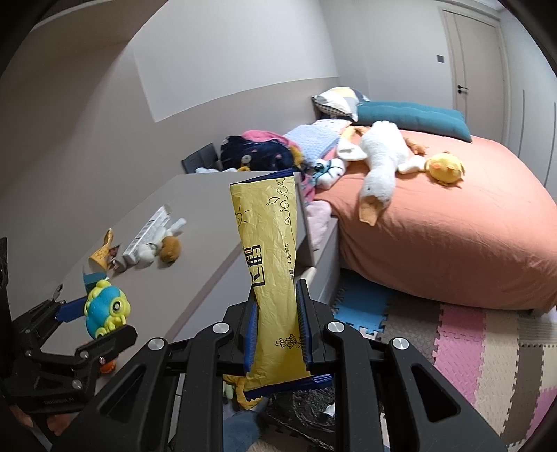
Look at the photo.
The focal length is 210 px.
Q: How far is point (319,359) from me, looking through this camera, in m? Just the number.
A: 0.066
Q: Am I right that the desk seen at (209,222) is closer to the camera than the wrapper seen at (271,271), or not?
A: no
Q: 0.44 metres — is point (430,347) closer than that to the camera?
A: no
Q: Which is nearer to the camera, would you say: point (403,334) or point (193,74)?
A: point (193,74)
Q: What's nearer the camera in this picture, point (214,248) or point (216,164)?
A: point (214,248)
